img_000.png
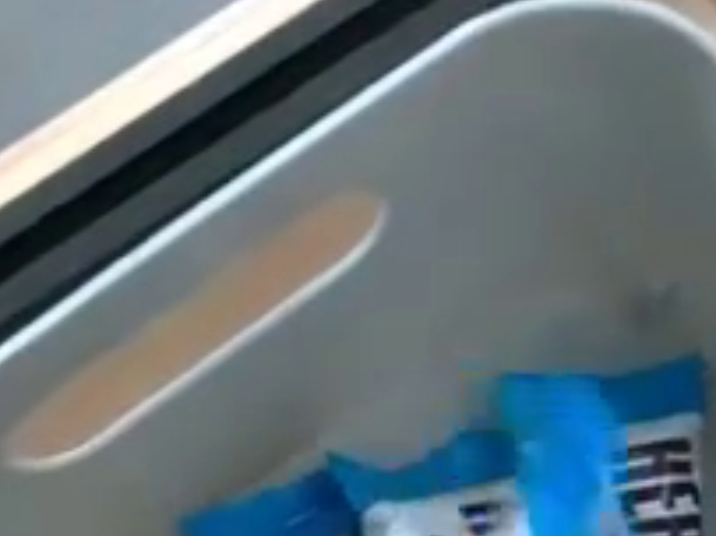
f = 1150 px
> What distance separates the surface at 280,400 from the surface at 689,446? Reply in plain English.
Roughly 0.065 m in a straight line.
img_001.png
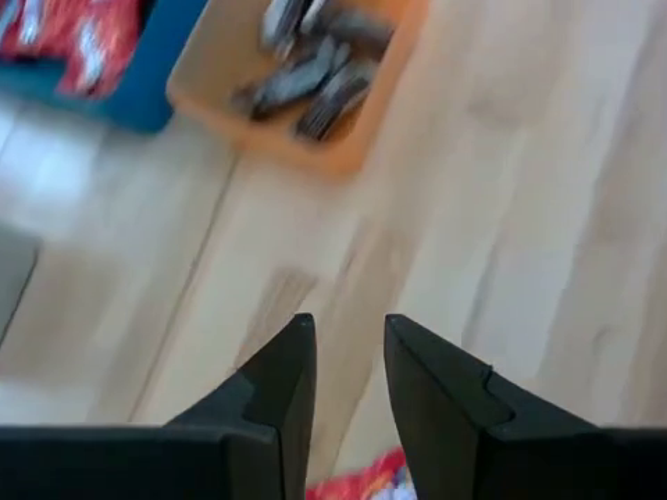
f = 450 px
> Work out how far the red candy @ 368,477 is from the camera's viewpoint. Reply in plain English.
I'd estimate 0.266 m.
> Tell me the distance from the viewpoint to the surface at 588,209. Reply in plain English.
The depth is 0.288 m.
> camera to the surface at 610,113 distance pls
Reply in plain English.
Roughly 0.299 m from the viewpoint.
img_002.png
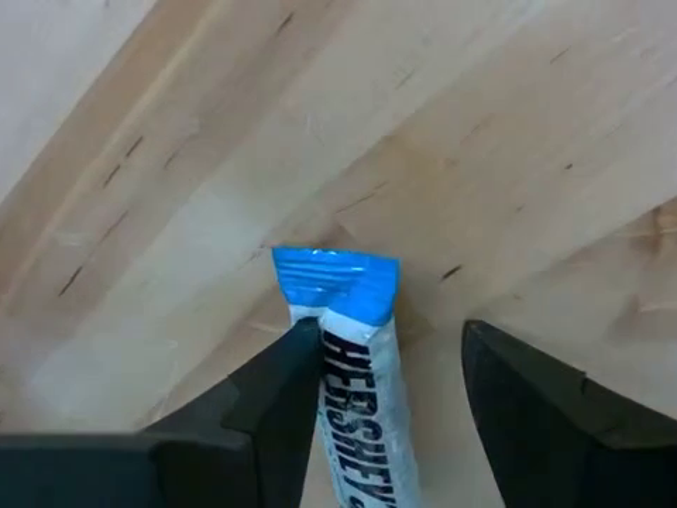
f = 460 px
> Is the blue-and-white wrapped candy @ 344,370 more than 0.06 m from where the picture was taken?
yes
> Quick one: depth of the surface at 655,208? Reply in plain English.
Depth: 0.082 m.
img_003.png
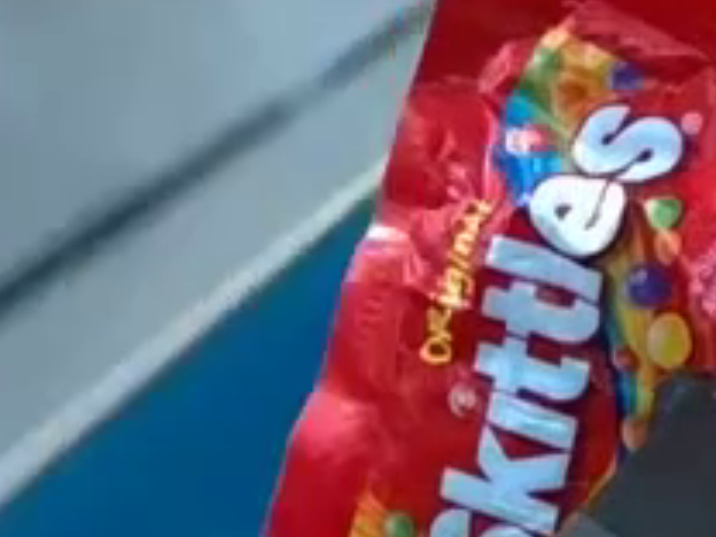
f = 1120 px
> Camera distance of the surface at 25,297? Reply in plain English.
The depth is 1.775 m.
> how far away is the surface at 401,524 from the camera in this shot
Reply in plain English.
Estimated at 0.121 m.
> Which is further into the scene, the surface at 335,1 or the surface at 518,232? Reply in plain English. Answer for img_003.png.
The surface at 335,1, it's more distant.
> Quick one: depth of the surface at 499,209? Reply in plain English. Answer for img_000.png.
Approximately 0.157 m.
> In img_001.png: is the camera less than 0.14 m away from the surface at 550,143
no
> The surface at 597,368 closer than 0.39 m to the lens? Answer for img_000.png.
yes
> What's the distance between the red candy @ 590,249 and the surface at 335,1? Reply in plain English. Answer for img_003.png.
About 2.249 m.
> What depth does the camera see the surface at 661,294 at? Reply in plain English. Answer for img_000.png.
I'd estimate 0.176 m.
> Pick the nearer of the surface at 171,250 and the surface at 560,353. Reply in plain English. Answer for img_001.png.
The surface at 560,353 is closer.
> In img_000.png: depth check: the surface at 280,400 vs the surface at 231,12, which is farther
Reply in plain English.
The surface at 231,12, I'd say.
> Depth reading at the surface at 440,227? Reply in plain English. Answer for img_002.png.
Looks like 0.092 m.
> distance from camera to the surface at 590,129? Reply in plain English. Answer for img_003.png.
I'd say 0.113 m.
